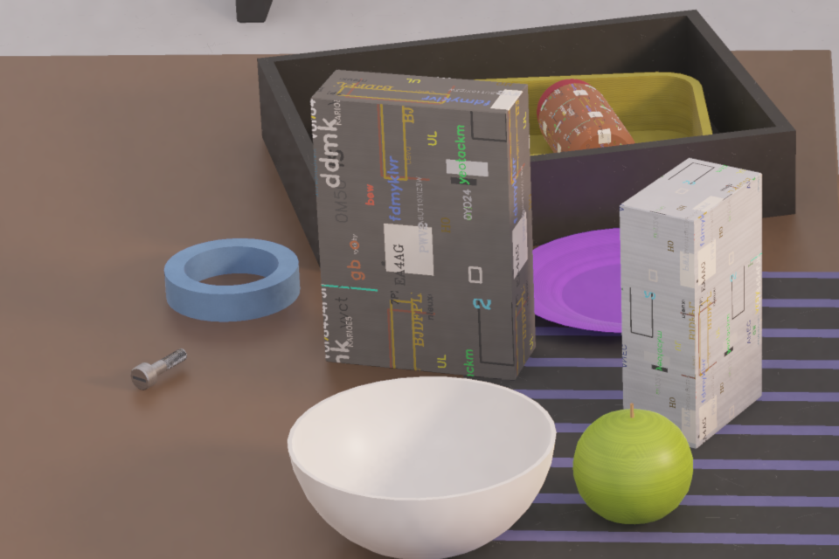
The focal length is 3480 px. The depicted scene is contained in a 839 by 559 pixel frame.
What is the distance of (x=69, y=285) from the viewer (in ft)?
9.26

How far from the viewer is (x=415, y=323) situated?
103.74 inches

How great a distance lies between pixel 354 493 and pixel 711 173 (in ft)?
1.28

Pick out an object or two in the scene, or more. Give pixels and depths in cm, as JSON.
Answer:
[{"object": "box", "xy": [693, 296], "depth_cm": 246.6}]

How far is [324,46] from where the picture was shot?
5.24 meters

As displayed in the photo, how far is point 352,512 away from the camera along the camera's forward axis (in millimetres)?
2329

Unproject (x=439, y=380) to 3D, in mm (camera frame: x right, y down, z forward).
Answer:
(14, 72, 2470)

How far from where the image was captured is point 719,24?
17.238 feet

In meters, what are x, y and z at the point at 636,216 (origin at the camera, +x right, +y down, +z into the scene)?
(0.154, -0.045, 2.468)

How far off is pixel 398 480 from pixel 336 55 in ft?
2.26

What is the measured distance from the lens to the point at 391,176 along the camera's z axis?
2.59 metres

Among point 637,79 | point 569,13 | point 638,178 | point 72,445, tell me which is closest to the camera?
point 72,445

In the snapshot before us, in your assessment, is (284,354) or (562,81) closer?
(284,354)

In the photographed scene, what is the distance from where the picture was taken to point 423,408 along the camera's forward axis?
2.48 metres

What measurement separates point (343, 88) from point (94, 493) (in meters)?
0.36

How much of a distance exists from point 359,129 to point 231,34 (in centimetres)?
274.5

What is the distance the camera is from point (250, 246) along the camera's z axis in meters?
2.82

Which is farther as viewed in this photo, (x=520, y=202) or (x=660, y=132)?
(x=660, y=132)
